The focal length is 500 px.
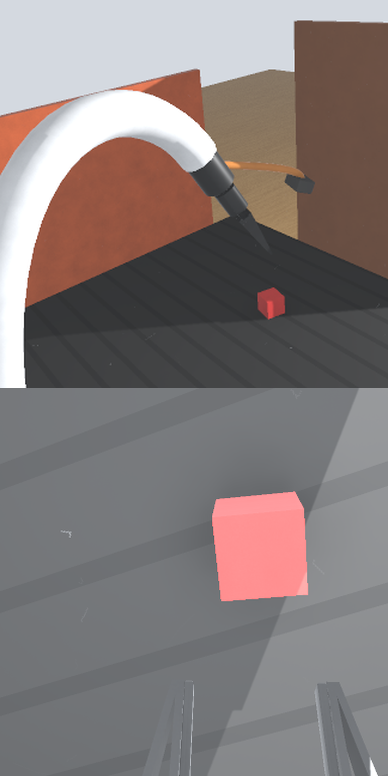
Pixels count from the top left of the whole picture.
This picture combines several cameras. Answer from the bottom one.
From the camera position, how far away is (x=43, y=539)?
0.865 ft

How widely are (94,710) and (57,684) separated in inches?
1.03

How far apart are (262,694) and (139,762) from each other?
0.290 ft

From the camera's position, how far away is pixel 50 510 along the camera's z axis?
0.846 feet

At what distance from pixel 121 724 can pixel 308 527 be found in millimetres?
157

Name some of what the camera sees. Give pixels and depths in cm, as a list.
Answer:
- cube (260, 547): 21.5 cm

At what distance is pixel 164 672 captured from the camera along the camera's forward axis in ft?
0.936

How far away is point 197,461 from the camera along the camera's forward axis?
24.2 centimetres

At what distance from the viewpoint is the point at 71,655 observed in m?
0.287

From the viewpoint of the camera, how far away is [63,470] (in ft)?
0.820

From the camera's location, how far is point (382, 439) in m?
0.231

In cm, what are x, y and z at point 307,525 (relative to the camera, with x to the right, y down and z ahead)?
(5.6, -2.8, 24.8)

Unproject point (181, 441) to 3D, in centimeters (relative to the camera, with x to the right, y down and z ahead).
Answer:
(-0.6, -6.7, 24.0)

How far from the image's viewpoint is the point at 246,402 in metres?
0.231

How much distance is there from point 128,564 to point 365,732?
165 millimetres
